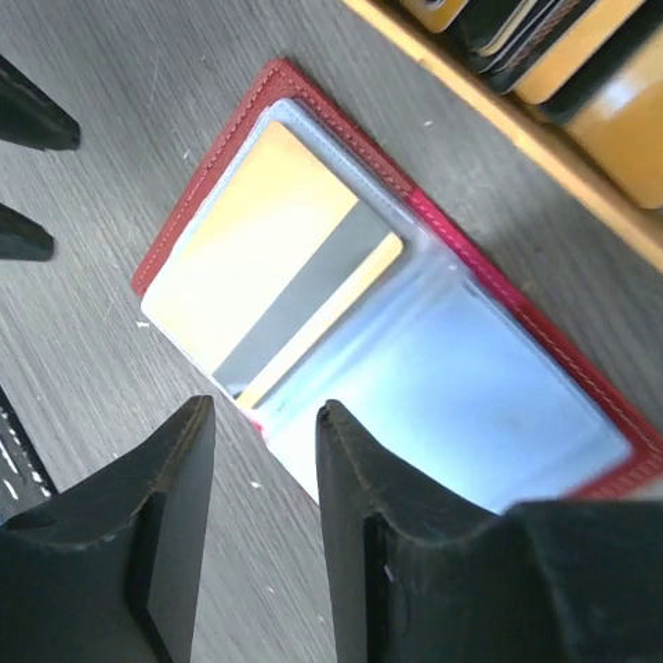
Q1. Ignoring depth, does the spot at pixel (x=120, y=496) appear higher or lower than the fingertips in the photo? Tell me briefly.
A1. The spot at pixel (x=120, y=496) is lower in the photo.

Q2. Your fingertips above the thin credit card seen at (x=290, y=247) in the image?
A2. No.

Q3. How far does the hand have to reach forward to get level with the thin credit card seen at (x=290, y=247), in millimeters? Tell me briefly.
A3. The thin credit card seen at (x=290, y=247) is 59 mm ahead.

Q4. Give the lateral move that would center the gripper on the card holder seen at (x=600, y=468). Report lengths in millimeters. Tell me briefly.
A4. 90 mm right to line up with the card holder seen at (x=600, y=468).

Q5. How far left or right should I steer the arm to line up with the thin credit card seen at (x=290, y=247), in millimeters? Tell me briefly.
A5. From here, 9 mm right.

